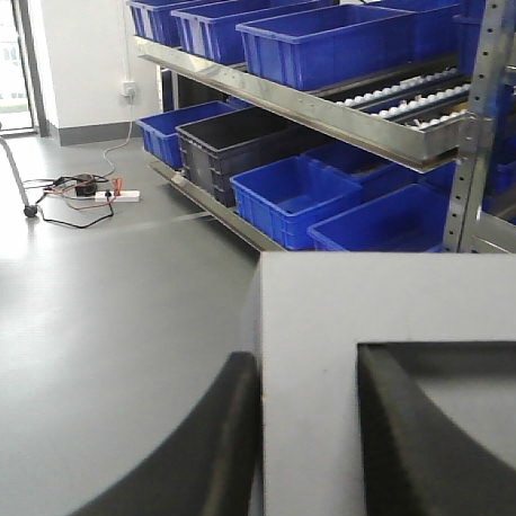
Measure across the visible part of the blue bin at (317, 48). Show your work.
Actual size ≈ 53.2 cm
Edge pixels: (247, 62), (411, 30)
Size in pixels = √((411 - 247)² + (62 - 30)²) = 167 px
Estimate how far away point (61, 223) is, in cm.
251.2
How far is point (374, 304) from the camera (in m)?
0.125
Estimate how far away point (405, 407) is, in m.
0.090
